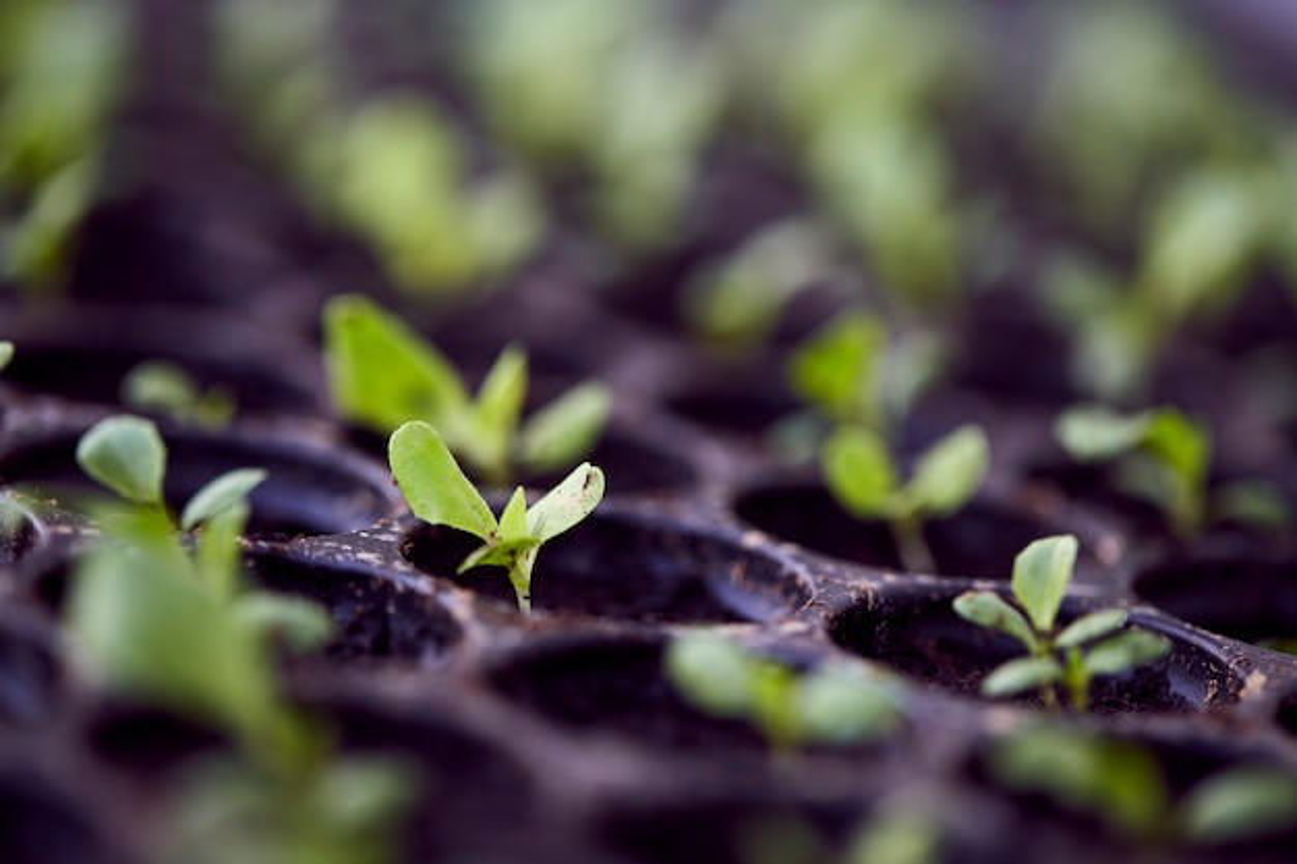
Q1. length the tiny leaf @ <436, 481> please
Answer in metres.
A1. Best guess, 0.013m.

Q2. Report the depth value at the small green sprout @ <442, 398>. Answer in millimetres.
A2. Looks like 253mm.

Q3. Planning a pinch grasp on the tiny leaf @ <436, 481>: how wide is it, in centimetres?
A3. The tiny leaf @ <436, 481>: about 0.6cm.

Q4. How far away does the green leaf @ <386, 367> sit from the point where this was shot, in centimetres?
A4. Estimated at 25.1cm.

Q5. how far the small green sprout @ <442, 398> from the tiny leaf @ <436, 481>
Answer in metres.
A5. About 0.035m, straight-line.

